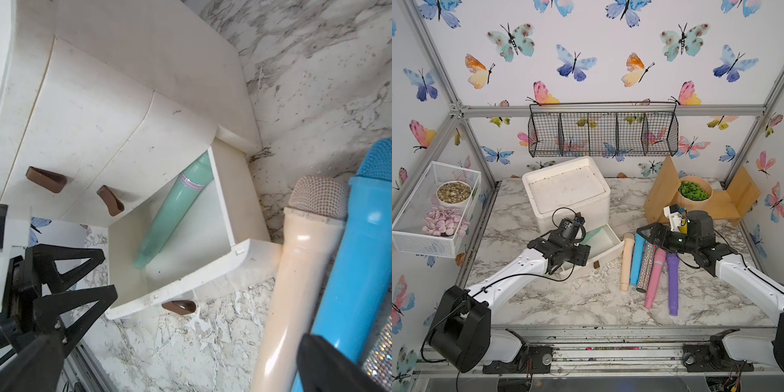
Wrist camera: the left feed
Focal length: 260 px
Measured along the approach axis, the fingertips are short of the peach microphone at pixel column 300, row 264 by 108 mm.
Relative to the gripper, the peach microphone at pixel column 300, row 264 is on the right.
